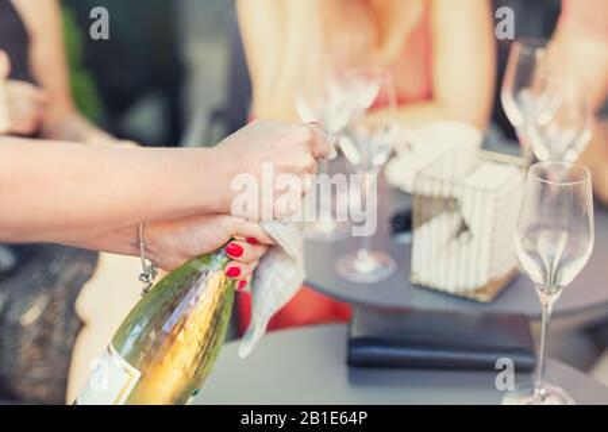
Has the orange dress at <407, 93> got more than 3000 mm of space between it and the camera? (Y/N)
N.

Compute the depth of the white napkin at <277, 273> in camera coordinates. Reply in plain English.
The white napkin at <277, 273> appears at a camera distance of 1116 mm.

Kindly provide the distance between the champagne flute at <551, 251> and the black wallet at <438, 340>. Reply in plain English.
In the real scene, the champagne flute at <551, 251> and the black wallet at <438, 340> are separated by 134 mm, point to point.

From the spot at <287, 254>, how far is the champagne bottle at <166, 339>? Reply in plain English.
The spot at <287, 254> and the champagne bottle at <166, 339> are 124 mm apart.

So is the black wallet further from the camera than 800 mm, would you say? (Y/N)
Y.

Estimate how far from the lens the silver bracelet is. Reply in plain English.
The depth of the silver bracelet is 1206 mm.

What's the distance to the champagne flute at <551, 251> from the camera position? Reply in plain English.
The champagne flute at <551, 251> is at a depth of 1172 mm.

Can you tell how far the champagne bottle at <166, 339> is from the camera? Reply in plain English.
The champagne bottle at <166, 339> appears at a camera distance of 1146 mm.

